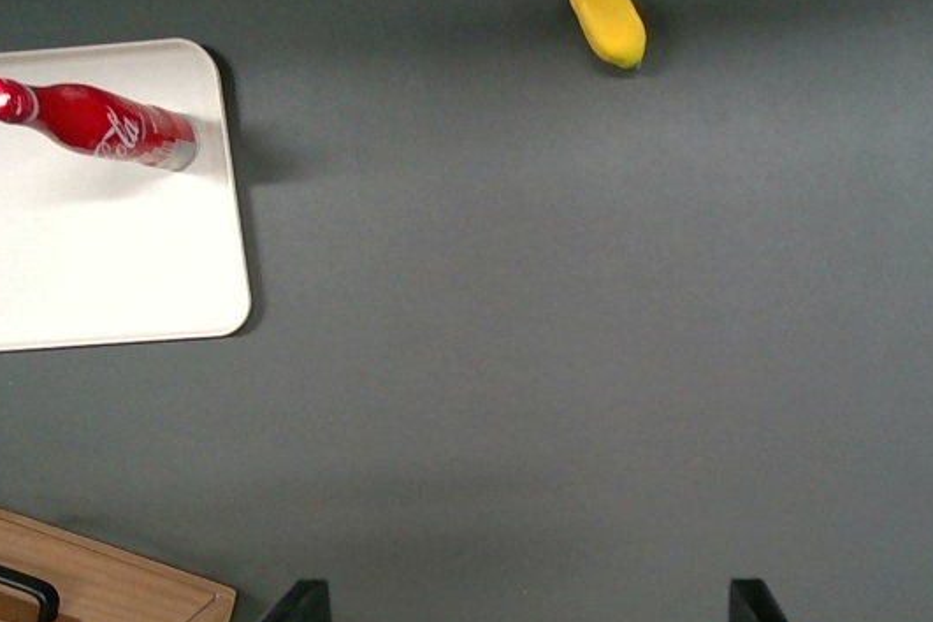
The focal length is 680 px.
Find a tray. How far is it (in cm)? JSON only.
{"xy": [101, 271], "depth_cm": 63.6}
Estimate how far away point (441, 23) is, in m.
0.596
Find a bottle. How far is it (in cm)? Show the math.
Location: (111, 127)
Endpoints: (86, 153), (102, 90)
Apparent size = √((102 - 86)² + (153 - 90)²) = 65 px
Actual size ≈ 4.9 cm
Distance from the camera = focal length · actual size / apparent size = 680 · 4.9 / 65 = 51.3 cm
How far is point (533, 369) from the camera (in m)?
0.642
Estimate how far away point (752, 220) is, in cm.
61.7
